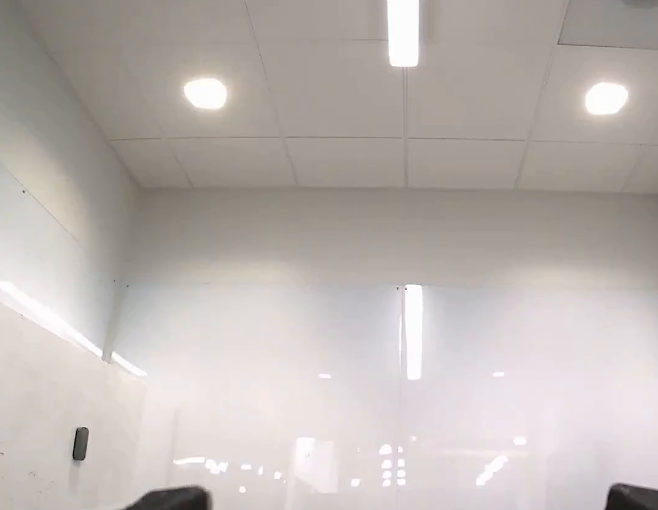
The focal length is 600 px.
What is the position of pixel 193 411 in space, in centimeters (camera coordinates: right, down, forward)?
(-69.3, 76.6, 299.2)

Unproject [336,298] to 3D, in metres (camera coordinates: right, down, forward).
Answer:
(0.031, 0.217, 3.177)

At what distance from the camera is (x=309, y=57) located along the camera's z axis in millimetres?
2642

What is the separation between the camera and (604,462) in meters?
2.595

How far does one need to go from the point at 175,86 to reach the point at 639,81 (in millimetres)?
2086

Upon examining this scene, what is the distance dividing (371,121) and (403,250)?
711 mm

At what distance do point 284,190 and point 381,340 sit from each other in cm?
108.1

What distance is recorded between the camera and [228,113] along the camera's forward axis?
2.998 meters

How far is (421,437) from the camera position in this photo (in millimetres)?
2779

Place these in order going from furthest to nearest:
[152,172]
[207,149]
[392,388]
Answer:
1. [152,172]
2. [207,149]
3. [392,388]

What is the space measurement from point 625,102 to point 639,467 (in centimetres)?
172.8

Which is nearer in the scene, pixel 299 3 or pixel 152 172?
pixel 299 3

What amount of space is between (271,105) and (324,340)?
1175 mm

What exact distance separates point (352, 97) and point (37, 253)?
154.9cm

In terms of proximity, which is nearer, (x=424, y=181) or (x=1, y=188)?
(x=1, y=188)

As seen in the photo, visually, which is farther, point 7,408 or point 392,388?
point 392,388

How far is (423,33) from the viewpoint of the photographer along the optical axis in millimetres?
2452

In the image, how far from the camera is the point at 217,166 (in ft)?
11.138

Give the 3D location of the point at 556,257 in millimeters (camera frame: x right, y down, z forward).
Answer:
(1219, -14, 3135)

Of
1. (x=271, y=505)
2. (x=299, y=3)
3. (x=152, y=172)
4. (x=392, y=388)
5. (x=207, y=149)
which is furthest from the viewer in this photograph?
(x=152, y=172)

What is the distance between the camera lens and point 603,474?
2569mm

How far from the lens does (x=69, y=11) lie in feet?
8.218

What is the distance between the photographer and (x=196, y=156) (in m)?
3.335
